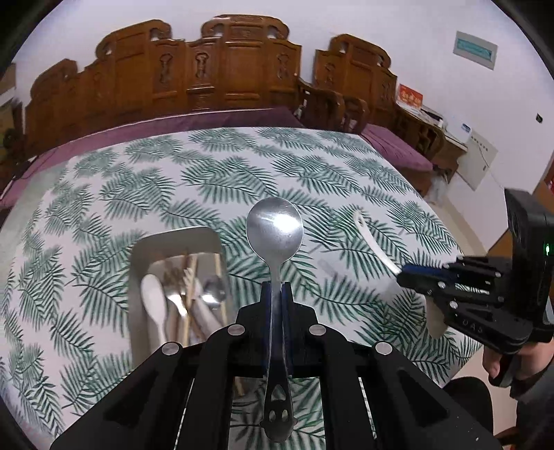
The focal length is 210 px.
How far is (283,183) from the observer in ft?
1.446

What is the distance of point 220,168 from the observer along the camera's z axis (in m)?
0.454

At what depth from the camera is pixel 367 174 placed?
1.744 feet

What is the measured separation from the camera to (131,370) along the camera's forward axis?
0.174m

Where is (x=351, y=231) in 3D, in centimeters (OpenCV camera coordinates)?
(13.8, -0.8, 37.8)

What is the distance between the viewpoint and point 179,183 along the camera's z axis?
0.405m

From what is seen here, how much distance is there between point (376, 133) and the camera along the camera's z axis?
3.661 feet

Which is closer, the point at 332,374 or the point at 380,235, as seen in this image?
the point at 332,374

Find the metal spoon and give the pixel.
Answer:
(275, 232)

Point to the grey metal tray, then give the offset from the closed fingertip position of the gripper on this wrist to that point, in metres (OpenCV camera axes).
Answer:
[137, 277], offset (-0.179, 0.019, 0.097)

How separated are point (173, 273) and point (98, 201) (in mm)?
289

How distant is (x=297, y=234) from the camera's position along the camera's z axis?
0.491ft

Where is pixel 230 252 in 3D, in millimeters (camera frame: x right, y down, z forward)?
(-68, 26, 312)

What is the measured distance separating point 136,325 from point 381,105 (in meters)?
1.796

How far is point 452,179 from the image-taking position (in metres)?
1.354

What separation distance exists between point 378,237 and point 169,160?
19.93 inches

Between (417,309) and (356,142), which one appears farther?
(356,142)

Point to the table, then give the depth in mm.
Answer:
(242, 180), 427 mm

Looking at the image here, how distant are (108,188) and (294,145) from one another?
0.508 m

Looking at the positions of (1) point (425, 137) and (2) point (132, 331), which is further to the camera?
(1) point (425, 137)
